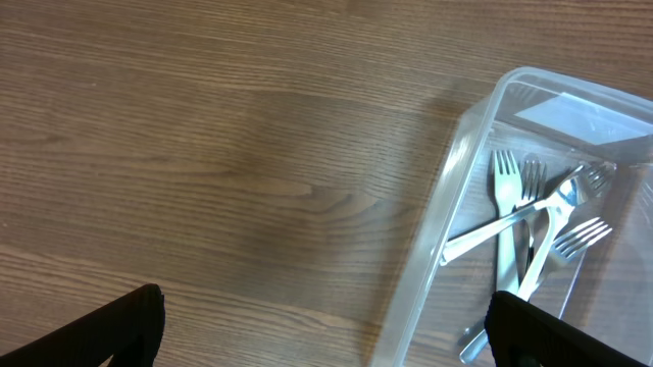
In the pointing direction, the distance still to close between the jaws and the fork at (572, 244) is 19.8 cm.
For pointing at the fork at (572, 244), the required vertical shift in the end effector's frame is down.
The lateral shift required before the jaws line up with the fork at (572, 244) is 24.5 cm to the right.
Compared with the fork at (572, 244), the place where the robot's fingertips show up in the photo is lower.
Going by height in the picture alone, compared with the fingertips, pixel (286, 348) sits lower.
